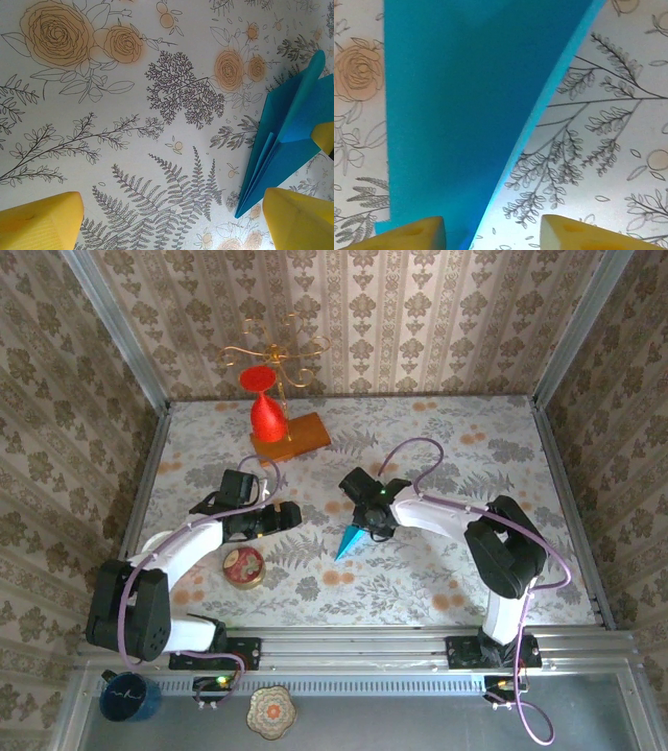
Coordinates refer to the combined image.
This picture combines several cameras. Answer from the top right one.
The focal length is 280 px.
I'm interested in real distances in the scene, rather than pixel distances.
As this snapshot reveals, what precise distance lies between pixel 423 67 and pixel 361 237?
0.315 ft

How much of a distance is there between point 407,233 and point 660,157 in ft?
0.332

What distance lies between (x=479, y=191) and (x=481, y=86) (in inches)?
1.84

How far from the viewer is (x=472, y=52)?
0.115 metres

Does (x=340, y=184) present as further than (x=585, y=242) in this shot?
Yes

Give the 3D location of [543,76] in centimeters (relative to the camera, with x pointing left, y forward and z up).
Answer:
(-1.7, 11.3, 1.9)

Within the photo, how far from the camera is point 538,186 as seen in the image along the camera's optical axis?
127mm

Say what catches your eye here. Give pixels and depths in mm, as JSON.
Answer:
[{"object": "plane", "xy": [459, 95], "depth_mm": 119}]

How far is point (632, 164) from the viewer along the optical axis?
0.119 metres

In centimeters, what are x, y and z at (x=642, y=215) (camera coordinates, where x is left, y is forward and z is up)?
(-6.0, 12.2, -3.9)

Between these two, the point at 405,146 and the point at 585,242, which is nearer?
the point at 585,242

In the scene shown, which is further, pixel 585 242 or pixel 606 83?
pixel 606 83

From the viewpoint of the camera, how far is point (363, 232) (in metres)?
0.144

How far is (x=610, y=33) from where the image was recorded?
0.113 metres

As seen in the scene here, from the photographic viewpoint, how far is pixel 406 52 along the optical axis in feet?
0.404

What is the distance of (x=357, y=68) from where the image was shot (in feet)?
0.428

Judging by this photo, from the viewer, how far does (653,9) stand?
0.109 metres

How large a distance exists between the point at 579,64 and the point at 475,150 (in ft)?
0.186
